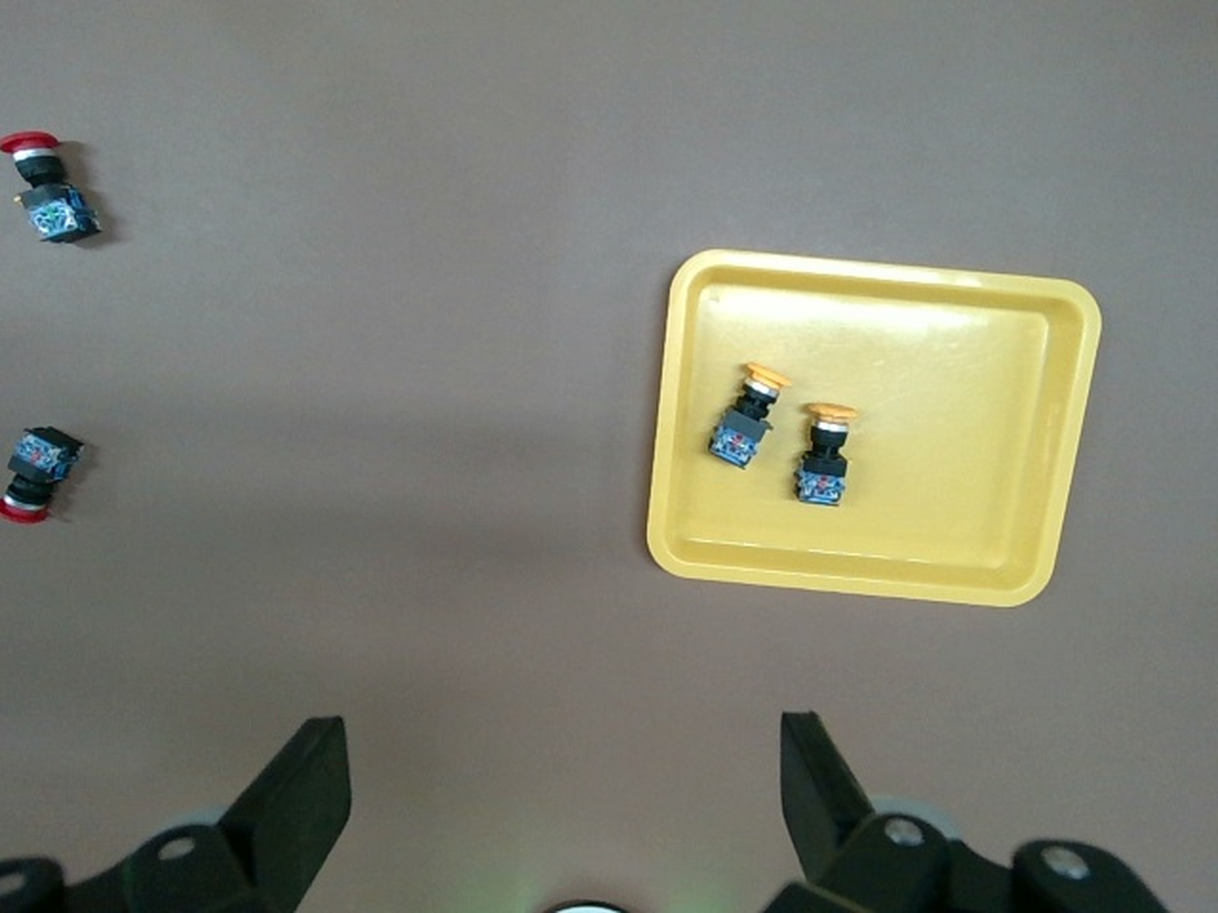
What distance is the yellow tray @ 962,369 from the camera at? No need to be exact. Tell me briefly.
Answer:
Approximately 60 centimeters.
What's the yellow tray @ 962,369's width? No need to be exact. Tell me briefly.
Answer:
I'd put it at 33 centimeters.
